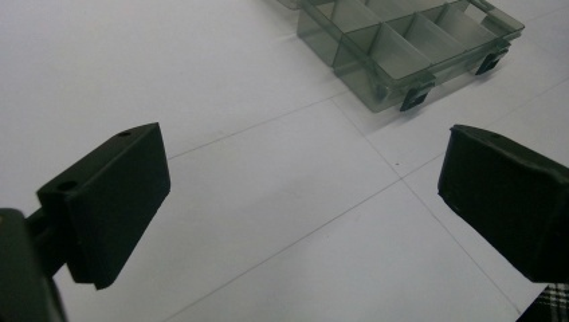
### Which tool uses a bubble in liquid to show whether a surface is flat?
A spirit level

### Is the distance from the camera to the surface at 434,142 smaller than the distance from the camera to the surface at 210,20? (yes/no)
yes

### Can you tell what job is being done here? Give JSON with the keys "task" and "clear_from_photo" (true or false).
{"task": "unknown, perhaps something involving the compartment box", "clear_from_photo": false}

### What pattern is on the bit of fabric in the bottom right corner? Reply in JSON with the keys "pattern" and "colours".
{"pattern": "checked", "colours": ["black", "white"]}

### the surface at 218,165 further than 100 millimetres from cam
(yes/no)
yes

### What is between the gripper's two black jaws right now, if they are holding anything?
Nothing, it's empty

### What's the camera's distance to the box @ 396,46? Reply in plain English.
The box @ 396,46 appears at a camera distance of 261 millimetres.

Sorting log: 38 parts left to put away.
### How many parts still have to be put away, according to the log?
38 parts

### Is the surface at 384,235 at a shallower depth than the surface at 247,117? (yes/no)
yes

